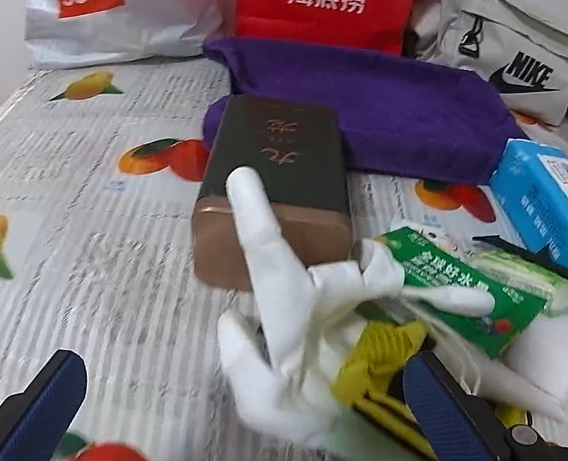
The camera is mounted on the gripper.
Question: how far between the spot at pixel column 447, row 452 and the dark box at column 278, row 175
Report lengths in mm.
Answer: 154 millimetres

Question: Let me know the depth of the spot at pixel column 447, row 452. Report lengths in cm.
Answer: 7.9 centimetres

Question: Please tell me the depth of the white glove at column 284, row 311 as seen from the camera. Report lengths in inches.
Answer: 6.2 inches

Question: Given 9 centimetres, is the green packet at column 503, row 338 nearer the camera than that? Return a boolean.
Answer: false

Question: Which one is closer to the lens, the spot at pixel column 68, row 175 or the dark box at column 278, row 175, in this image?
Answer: the dark box at column 278, row 175

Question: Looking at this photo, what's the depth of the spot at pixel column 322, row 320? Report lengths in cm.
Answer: 17.2 centimetres

